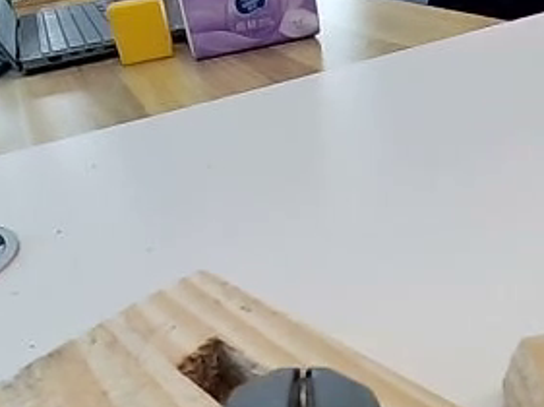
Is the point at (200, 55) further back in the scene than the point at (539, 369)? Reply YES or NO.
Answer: YES
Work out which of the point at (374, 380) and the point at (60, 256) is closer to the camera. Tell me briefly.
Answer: The point at (374, 380), it seems.
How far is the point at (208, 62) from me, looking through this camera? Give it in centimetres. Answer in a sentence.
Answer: It's about 57.9 cm away.
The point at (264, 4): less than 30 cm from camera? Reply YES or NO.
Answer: NO
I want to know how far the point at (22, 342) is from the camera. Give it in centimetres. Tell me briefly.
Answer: Maybe 20.2 cm.
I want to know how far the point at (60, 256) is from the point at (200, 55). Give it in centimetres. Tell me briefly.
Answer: About 37.1 cm apart.
